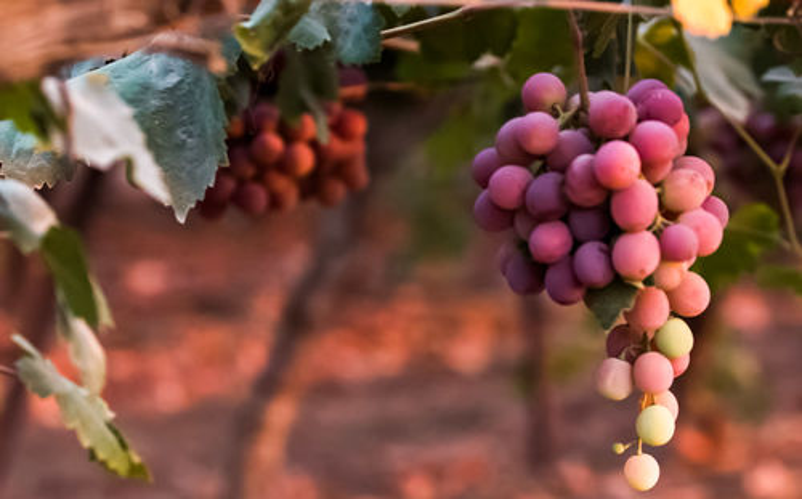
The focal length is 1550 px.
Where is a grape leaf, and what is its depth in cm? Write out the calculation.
Position in the image: (79, 413)
Opposite edges: (13, 336), (143, 478)
Apparent size = √((143 - 13)² + (478 - 336)²) = 193 px
Physical size ≈ 9.6 cm
Depth = focal length · physical size / apparent size = 1550 · 9.6 / 193 = 77.1 cm
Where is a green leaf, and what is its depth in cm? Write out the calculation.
Position in the image: (175, 121)
Opposite edges: (143, 52), (204, 193)
Apparent size = √((204 - 143)² + (193 - 52)²) = 154 px
Physical size ≈ 7.1 cm
Depth = focal length · physical size / apparent size = 1550 · 7.1 / 154 = 71.5 cm
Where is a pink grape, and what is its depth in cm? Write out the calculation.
Position in the image: (584, 183)
Opposite edges: (576, 158), (591, 206)
Apparent size = √((591 - 576)² + (206 - 158)²) = 50 px
Physical size ≈ 2.0 cm
Depth = focal length · physical size / apparent size = 1550 · 2.0 / 50 = 62.0 cm
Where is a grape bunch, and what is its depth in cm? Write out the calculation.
Position in the image: (610, 228)
Opposite edges: (555, 77), (655, 482)
Apparent size = √((655 - 555)² + (482 - 77)²) = 417 px
Physical size ≈ 17.3 cm
Depth = focal length · physical size / apparent size = 1550 · 17.3 / 417 = 64.3 cm
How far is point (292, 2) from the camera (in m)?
0.650
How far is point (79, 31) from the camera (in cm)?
53.8
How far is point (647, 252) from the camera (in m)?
0.621
